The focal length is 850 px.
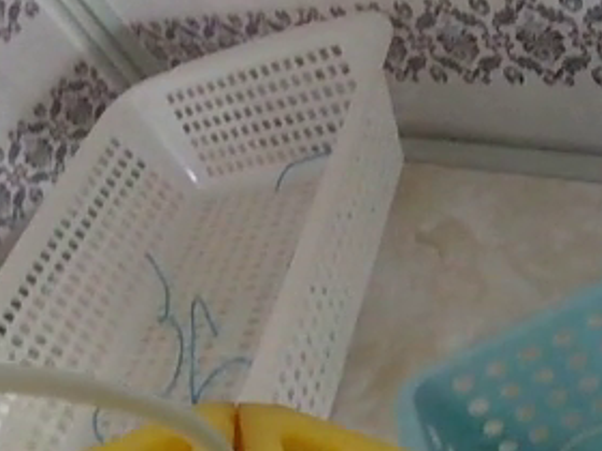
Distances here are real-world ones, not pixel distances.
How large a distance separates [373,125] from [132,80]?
38.4 centimetres

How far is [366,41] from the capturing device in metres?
0.541

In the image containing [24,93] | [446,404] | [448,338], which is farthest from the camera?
[24,93]

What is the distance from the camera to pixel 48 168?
0.807 m

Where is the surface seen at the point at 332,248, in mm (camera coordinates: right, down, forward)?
(16, 11, 465)

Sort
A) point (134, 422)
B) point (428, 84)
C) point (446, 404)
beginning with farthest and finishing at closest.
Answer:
point (428, 84), point (134, 422), point (446, 404)

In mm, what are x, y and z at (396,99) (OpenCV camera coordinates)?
(71, -94, 634)

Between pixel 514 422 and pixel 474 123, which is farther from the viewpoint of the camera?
pixel 474 123

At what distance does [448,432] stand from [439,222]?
7.86 inches

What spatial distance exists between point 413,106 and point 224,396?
25.0cm

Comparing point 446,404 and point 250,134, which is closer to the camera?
point 446,404

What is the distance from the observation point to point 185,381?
55.8 cm

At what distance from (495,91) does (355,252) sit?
0.149 m

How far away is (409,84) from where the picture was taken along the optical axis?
61.0 centimetres

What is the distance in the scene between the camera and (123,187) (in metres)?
0.651

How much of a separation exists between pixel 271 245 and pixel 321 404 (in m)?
0.166

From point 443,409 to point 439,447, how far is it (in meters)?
0.019

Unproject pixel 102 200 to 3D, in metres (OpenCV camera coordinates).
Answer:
(-0.151, -0.019, 0.635)

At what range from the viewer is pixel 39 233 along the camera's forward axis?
0.594 meters

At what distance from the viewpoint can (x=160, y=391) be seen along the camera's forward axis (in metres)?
0.564

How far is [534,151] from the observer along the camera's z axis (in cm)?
56.8

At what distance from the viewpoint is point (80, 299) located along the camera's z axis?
1.977 feet
